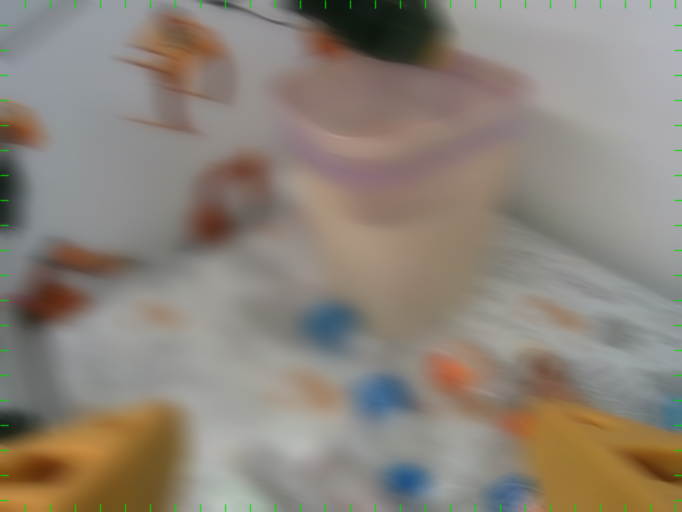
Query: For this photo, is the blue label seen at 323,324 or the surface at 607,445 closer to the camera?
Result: the surface at 607,445
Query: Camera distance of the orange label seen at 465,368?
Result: about 48.7 cm
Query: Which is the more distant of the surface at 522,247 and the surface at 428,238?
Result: the surface at 522,247
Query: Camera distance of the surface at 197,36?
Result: about 67.9 cm
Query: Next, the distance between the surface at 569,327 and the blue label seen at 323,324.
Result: about 32.7 cm
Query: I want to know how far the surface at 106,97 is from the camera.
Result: about 64.7 cm
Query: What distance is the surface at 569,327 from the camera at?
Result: about 58.8 cm
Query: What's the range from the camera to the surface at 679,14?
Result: about 50.3 cm
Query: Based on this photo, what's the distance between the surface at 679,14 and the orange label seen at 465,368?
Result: about 47.1 cm
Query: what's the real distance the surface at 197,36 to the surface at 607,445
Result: about 75.4 cm
